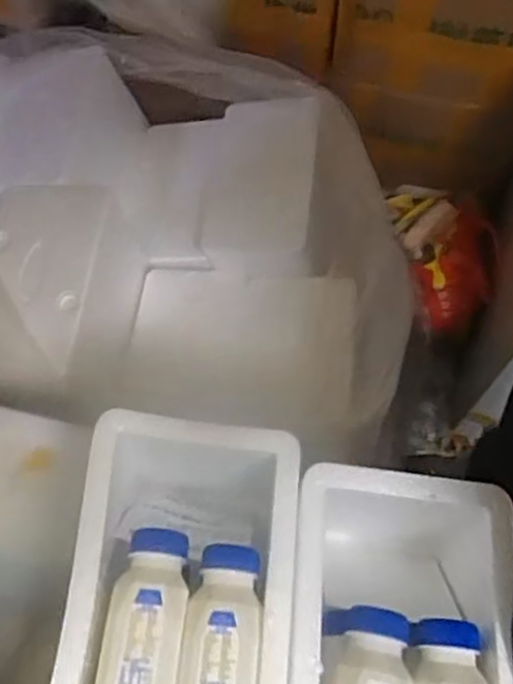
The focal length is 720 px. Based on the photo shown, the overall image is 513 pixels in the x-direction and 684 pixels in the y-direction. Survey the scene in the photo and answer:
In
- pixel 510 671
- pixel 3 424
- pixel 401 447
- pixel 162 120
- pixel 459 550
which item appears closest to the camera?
pixel 510 671

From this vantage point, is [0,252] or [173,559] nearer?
[173,559]

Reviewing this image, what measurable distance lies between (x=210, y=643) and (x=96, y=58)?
82.7 centimetres

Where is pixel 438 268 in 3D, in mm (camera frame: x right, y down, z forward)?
(317, -132, 1245)

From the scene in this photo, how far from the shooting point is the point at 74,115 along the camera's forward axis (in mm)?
1042

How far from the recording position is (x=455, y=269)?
1.270 meters

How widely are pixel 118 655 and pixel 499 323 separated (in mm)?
947

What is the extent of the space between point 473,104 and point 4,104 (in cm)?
72.9

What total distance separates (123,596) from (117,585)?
1.1 centimetres

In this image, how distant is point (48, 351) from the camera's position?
801 millimetres

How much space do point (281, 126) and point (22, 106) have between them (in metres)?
0.375

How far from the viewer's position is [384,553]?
2.088 ft

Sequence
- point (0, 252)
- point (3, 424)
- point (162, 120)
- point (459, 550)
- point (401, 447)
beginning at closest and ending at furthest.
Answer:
point (459, 550) < point (3, 424) < point (0, 252) < point (162, 120) < point (401, 447)

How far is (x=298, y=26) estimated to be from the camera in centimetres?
107.0

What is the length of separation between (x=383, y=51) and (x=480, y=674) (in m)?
0.903

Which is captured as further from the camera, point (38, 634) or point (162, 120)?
point (162, 120)

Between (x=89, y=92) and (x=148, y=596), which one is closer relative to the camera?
(x=148, y=596)

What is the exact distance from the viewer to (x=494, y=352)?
1.254 m

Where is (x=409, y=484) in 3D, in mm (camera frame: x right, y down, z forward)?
(107, 97, 515)

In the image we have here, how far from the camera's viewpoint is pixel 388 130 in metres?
1.248

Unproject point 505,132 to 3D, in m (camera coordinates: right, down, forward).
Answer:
(0.430, -0.363, 1.206)

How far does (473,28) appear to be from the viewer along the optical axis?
1025 mm

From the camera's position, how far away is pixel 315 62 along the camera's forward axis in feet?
3.712
